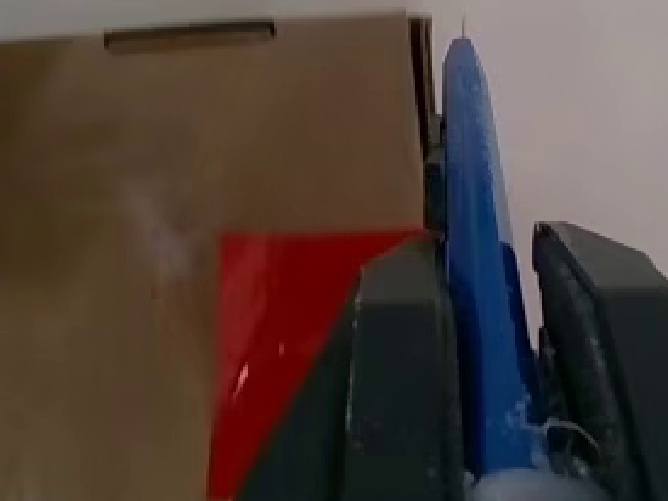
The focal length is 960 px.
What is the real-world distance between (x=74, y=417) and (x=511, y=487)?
4.58 inches

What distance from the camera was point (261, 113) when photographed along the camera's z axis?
187mm

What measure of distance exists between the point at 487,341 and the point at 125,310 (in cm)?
10.9

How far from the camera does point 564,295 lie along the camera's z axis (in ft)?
0.26

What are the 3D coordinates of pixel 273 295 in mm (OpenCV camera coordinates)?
(-10, 8, 168)

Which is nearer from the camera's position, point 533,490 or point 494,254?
point 533,490

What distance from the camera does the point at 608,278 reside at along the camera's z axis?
0.08 meters

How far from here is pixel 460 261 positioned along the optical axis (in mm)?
86

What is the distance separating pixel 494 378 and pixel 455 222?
0.02m

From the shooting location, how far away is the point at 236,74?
7.56 inches

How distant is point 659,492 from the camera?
0.194 feet

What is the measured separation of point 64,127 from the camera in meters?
0.19

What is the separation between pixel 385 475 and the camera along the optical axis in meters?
0.06

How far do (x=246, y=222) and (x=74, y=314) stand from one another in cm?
3.4

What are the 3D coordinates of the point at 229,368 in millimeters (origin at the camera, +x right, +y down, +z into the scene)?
(-17, 19, 165)

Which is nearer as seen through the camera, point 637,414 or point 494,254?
point 637,414

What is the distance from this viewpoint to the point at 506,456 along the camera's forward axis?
0.07m

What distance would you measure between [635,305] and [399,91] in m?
0.12

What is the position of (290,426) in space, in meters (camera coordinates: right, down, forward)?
(-0.003, 0.012, 0.069)
